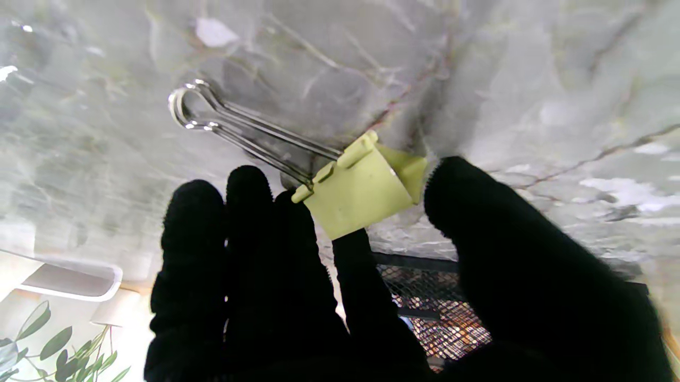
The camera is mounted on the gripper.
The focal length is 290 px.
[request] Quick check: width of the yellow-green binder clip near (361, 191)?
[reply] 2.6 centimetres
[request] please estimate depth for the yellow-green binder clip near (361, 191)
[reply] 9.9 centimetres
